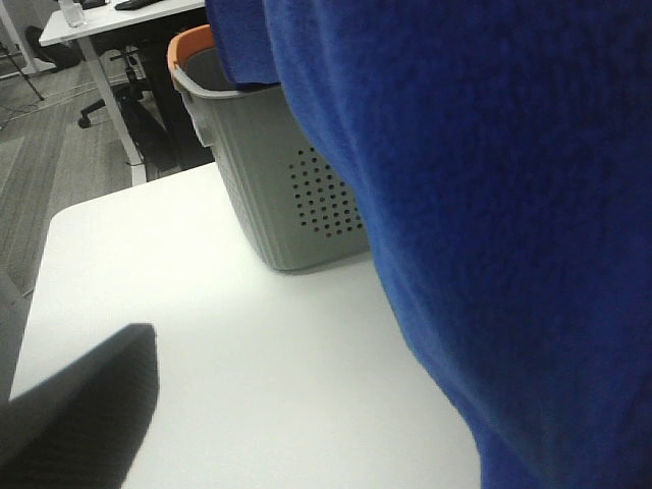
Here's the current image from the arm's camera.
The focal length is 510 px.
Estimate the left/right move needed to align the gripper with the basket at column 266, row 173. Left by 3.8 cm
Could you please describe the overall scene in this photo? A white tabletop fills much of the view, with a plastic container with small round holes standing on it and blue fabric hanging close to the camera on the right. A dark, blurry shape is at the lower left. In the background there is another white desk, a chair base with casters and a grey carpeted floor.
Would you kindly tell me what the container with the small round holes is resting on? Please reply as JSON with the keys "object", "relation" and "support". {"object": "container with small round holes", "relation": "on", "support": "white table"}
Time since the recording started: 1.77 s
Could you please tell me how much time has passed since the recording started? 1.77 seconds have passed since the recording started.
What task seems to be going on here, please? Handling blue cloth near a basket
